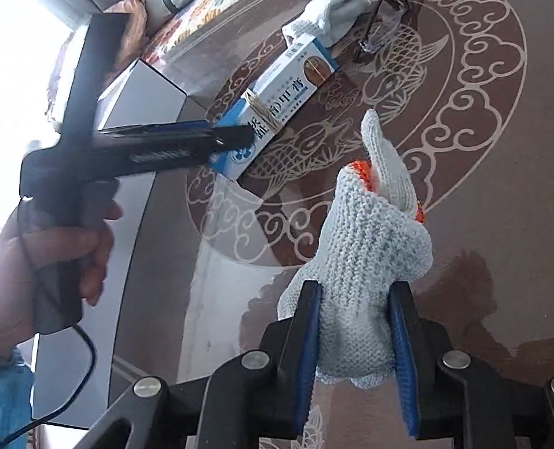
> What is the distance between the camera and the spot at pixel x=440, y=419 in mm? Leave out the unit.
62
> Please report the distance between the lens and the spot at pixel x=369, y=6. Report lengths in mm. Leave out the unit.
285
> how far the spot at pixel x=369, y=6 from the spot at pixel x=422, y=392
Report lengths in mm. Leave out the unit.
332
